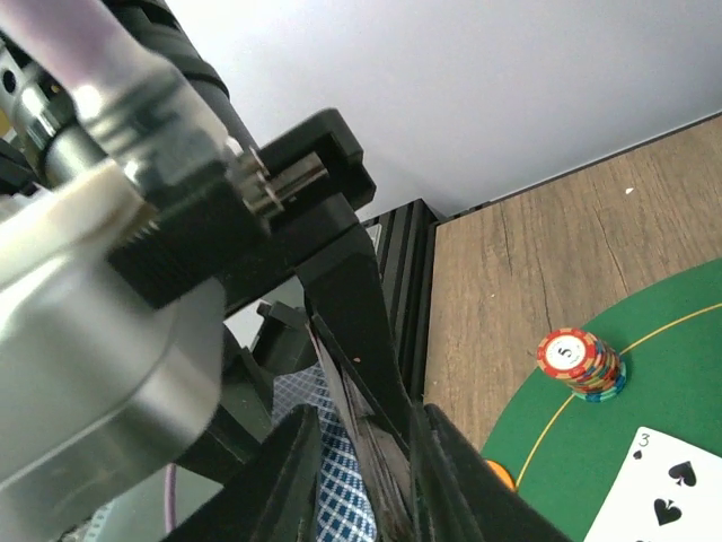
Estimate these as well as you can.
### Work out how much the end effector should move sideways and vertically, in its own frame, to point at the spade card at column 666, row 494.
right: 6.8 in; down: 5.9 in

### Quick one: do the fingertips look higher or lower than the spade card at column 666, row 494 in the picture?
higher

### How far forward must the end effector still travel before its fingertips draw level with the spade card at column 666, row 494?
about 4.1 in

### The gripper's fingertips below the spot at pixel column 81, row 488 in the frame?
no

